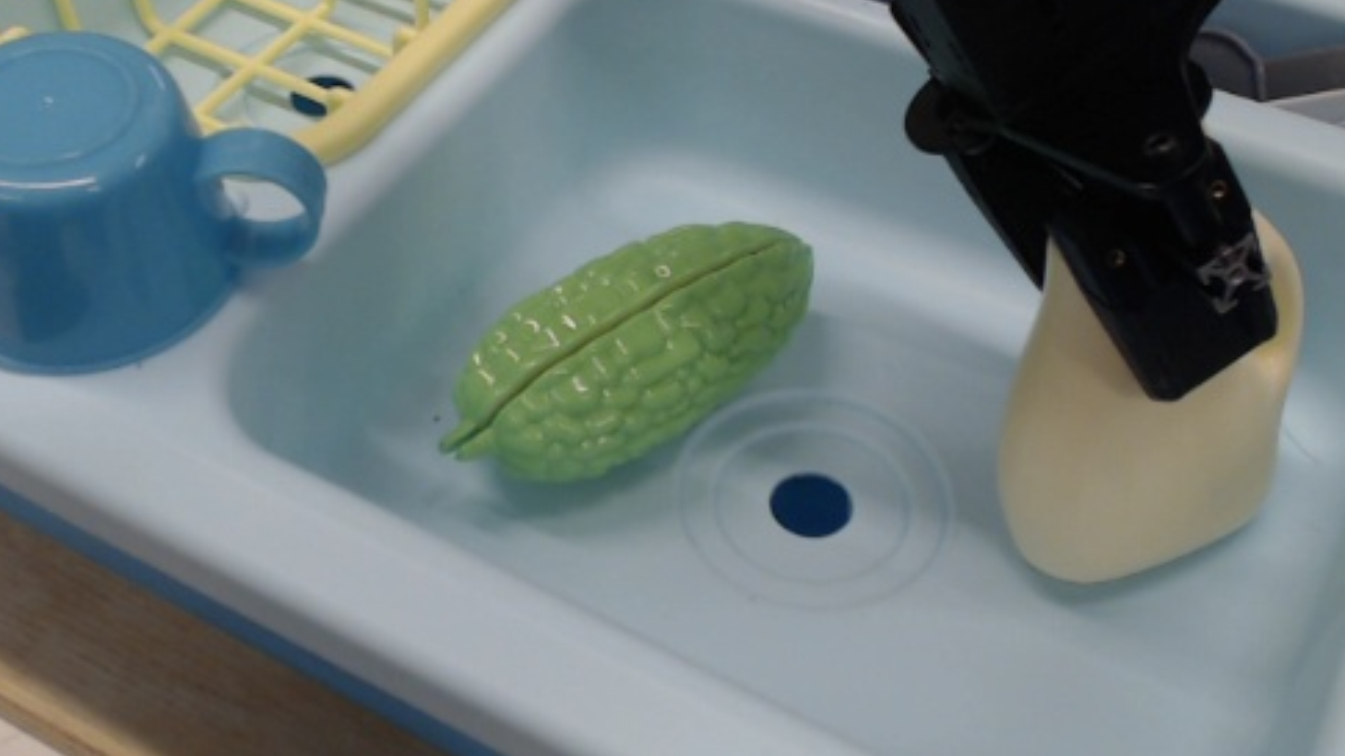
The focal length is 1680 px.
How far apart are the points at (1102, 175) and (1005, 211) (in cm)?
6.7
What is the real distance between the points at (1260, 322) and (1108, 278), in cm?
4.2
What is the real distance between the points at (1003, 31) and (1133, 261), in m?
0.044
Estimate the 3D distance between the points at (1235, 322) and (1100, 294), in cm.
3.3
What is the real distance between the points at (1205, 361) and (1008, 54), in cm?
7.3
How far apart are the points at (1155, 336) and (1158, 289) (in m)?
0.010
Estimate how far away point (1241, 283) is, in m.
0.264
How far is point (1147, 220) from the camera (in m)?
0.275
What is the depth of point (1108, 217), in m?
0.275
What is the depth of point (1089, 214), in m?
0.279
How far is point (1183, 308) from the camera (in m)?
0.297
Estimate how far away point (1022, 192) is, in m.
0.329
